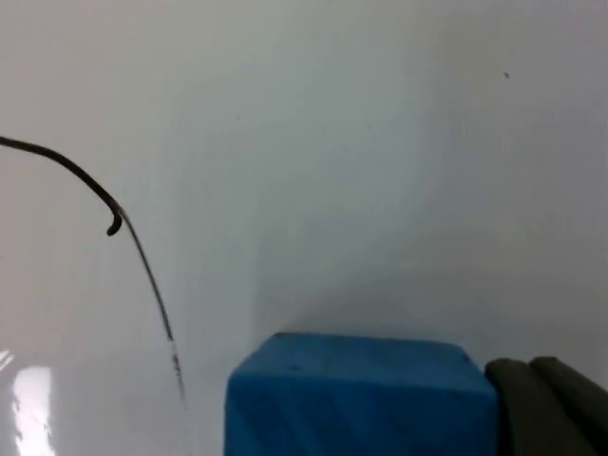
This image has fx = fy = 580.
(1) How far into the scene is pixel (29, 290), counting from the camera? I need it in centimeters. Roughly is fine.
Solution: 17 cm
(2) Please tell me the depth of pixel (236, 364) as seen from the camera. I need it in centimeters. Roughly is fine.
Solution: 16 cm
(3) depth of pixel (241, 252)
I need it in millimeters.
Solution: 163 mm
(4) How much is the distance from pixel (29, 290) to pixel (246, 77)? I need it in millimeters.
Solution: 89 mm
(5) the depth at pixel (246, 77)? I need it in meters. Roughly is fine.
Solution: 0.16 m
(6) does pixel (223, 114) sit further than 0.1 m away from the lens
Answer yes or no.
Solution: Yes
